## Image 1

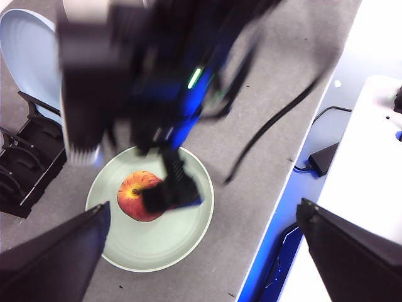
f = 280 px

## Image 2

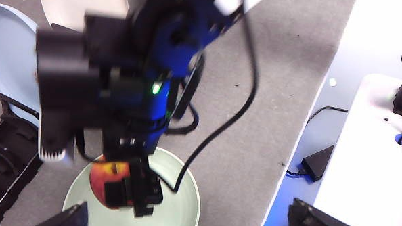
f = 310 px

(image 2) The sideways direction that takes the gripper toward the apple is left.
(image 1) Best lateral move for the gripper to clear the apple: right.
